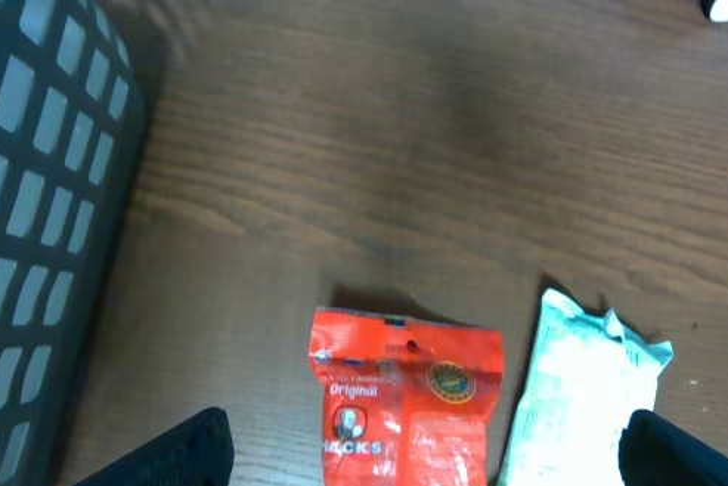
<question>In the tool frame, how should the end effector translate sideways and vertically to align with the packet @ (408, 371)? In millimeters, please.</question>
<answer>7 to the left and 94 down</answer>
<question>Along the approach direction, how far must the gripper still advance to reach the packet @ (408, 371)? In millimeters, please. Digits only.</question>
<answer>139</answer>
